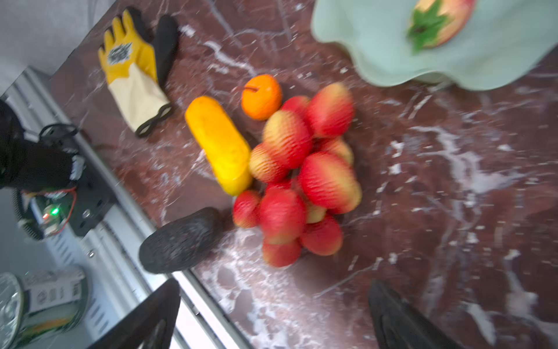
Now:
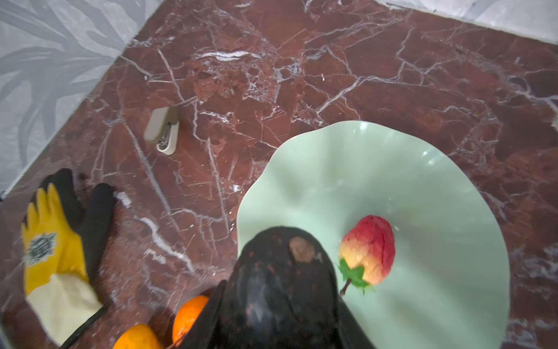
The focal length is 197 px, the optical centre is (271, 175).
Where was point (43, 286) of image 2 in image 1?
[122, 78]
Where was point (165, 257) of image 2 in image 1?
[228, 68]
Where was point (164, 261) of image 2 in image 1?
[226, 71]
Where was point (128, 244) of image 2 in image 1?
[192, 63]
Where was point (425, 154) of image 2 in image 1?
out of view
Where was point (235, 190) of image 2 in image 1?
[298, 8]
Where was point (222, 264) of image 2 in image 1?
[284, 66]
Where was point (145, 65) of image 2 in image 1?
out of view
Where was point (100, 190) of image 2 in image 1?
[167, 18]
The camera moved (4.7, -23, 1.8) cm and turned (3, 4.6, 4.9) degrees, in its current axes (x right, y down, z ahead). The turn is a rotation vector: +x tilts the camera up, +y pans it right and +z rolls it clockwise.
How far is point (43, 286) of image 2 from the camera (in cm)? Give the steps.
Match in image 1: (122, 78)
Lens distortion: small, but non-square pixels can throw off triangulation
Estimated depth: about 25.3 cm
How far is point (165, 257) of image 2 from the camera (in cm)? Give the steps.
Match in image 1: (228, 68)
Lens distortion: small, but non-square pixels can throw off triangulation
Estimated depth: about 27.0 cm
